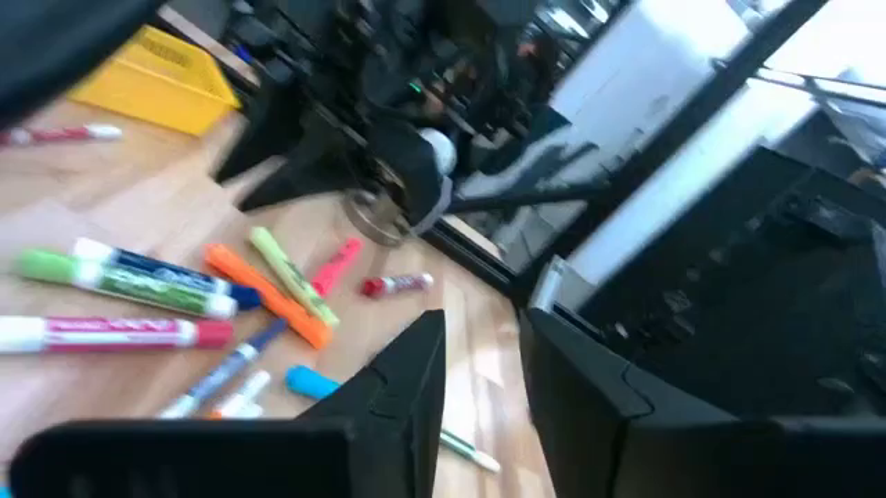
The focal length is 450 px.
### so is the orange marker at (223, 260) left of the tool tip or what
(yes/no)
yes

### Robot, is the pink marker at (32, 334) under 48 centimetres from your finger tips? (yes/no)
yes

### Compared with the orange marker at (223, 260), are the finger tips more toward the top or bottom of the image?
bottom

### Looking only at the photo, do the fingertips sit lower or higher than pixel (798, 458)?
higher

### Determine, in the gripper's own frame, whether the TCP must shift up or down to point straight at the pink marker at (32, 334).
down

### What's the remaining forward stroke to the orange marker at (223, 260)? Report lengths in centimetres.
24.3

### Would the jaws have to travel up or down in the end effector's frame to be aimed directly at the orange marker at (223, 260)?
down

